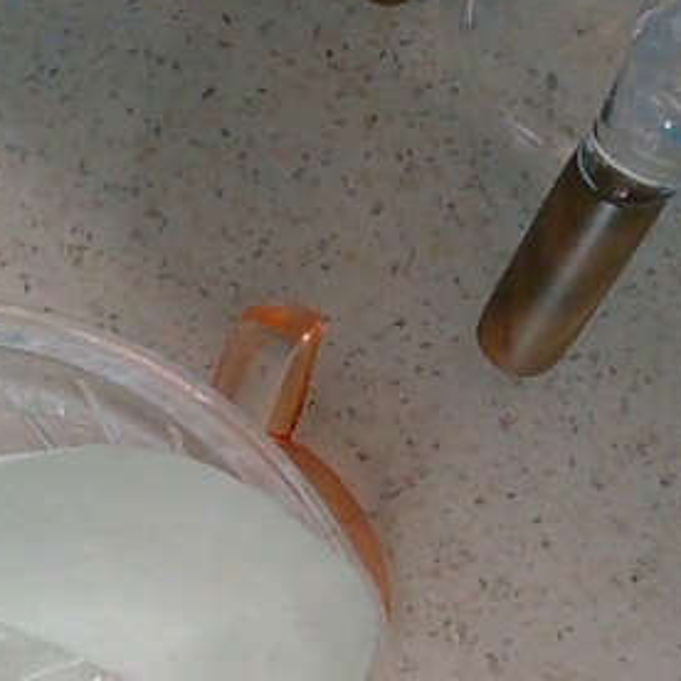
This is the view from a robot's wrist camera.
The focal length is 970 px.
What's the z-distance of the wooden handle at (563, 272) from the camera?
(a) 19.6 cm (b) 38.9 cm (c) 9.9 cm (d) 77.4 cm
(a)
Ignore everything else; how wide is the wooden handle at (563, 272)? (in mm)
20 mm
